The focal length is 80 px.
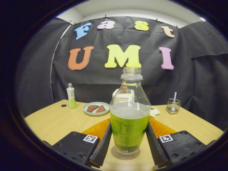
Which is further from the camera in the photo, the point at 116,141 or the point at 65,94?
the point at 65,94

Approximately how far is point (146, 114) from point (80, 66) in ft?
2.529

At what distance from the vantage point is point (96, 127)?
102mm

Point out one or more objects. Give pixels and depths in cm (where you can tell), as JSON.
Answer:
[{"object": "small bottle", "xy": [71, 96], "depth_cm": 49.1}, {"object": "wire holder", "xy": [173, 106]}, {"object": "plate", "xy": [96, 108], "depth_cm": 51.9}]

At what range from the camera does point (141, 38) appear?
2.140ft

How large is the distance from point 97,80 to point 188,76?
1005 mm

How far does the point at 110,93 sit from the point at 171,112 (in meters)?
0.523

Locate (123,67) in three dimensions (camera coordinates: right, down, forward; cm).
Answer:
(7.8, -18.5, 66.8)

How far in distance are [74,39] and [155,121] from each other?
3.795 ft

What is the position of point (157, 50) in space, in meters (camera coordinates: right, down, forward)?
(0.433, -0.424, 0.624)

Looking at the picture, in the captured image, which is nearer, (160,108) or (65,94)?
(160,108)

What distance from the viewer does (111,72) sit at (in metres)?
0.674

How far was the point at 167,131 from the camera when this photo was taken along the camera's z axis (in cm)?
6.6

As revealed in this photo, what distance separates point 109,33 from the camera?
2.260 feet

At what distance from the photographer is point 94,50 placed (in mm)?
699

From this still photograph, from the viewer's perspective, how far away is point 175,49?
572mm

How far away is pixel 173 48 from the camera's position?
0.575 m

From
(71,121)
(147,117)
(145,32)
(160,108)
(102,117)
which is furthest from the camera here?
(145,32)
